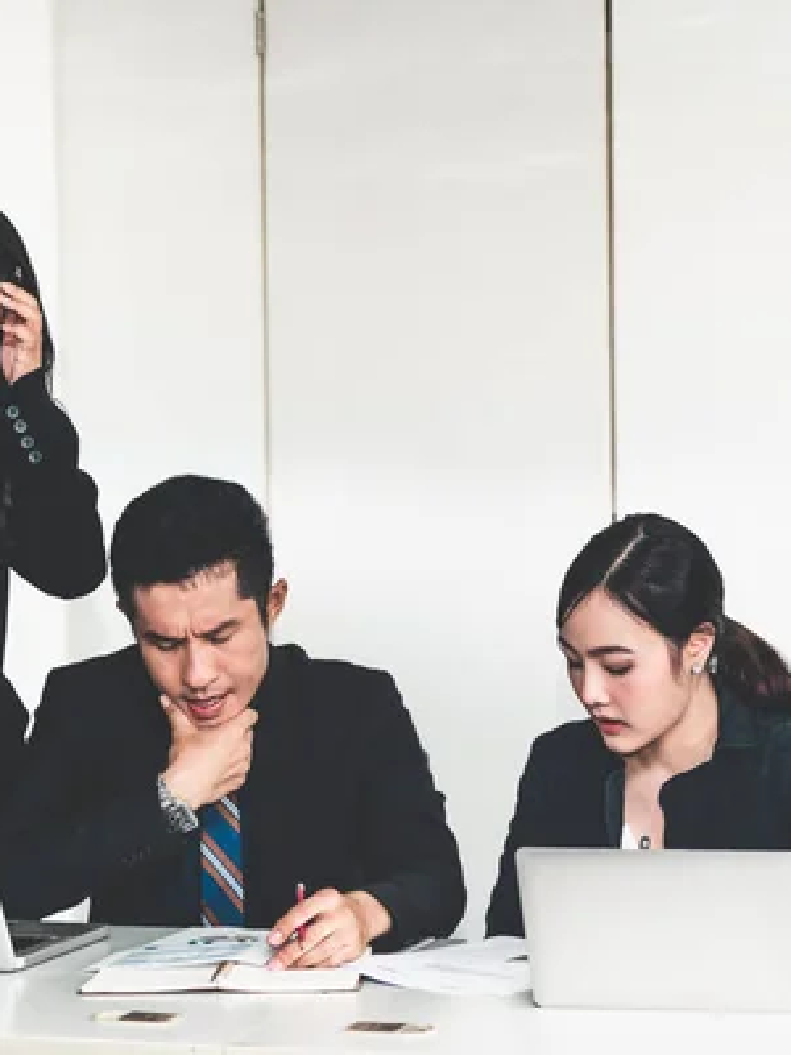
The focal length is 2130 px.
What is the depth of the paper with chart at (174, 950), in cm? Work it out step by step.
Endpoints: (102, 960), (271, 955)
True size ≈ 19.0 cm
Size in pixels = √((271 - 102)² + (960 - 955)²) = 169 px
Distance = focal length · true size / size in pixels = 2130 · 19.0 / 169 = 239.5 cm
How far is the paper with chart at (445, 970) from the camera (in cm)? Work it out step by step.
Endpoints: (358, 966), (530, 966)
True size ≈ 18.5 cm
Size in pixels = 530 - 358 = 172 px
Distance = focal length · true size / size in pixels = 2130 · 18.5 / 172 = 229.1 cm
